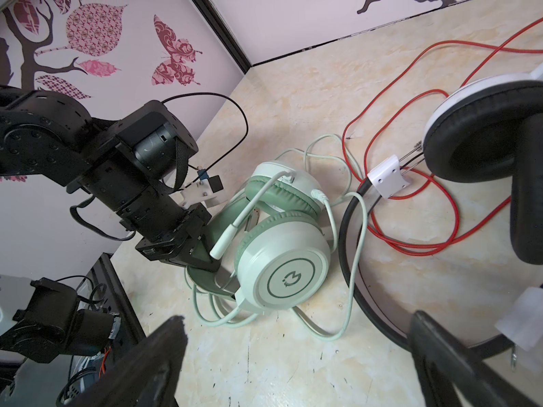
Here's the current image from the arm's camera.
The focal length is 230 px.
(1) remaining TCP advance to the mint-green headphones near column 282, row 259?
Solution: 4.0 inches
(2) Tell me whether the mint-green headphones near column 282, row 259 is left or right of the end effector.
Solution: left
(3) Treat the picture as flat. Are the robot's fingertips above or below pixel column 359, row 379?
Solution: above
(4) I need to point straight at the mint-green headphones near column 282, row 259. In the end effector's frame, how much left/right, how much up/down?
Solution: left 0.4 inches / down 2.3 inches
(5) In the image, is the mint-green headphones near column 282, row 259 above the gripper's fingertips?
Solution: yes
